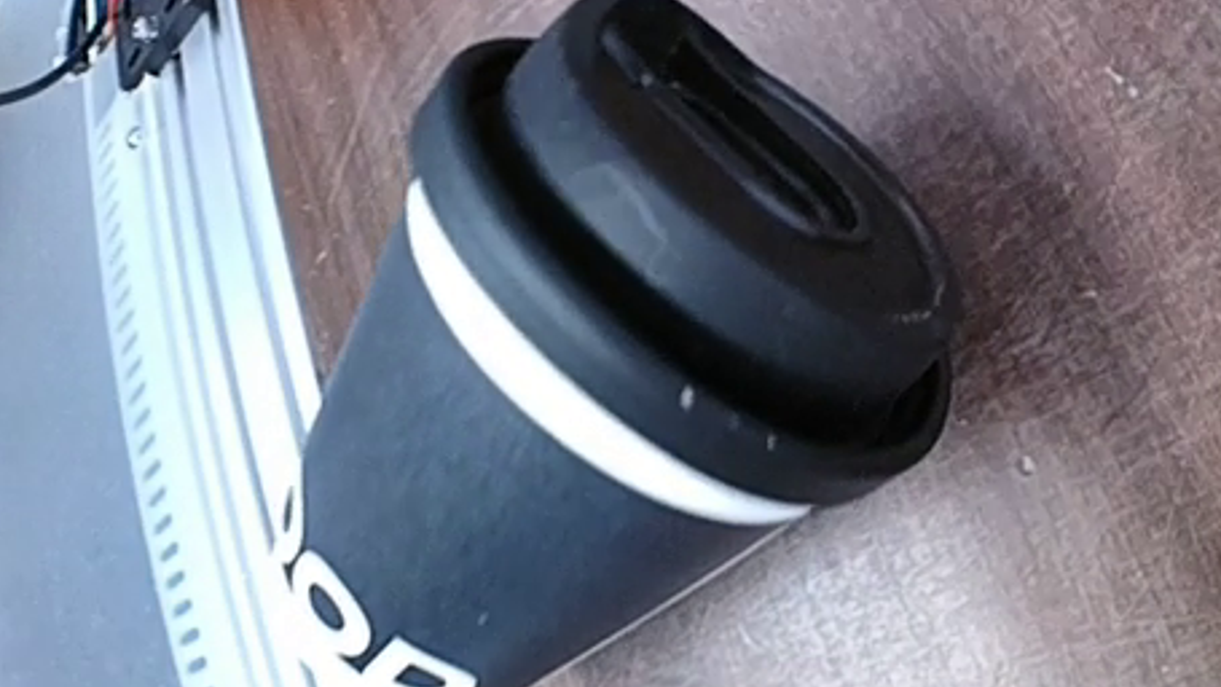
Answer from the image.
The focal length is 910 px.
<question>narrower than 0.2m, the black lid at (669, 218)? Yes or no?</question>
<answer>Yes.</answer>
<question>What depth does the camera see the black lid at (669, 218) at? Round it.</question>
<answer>I'd estimate 10cm.</answer>
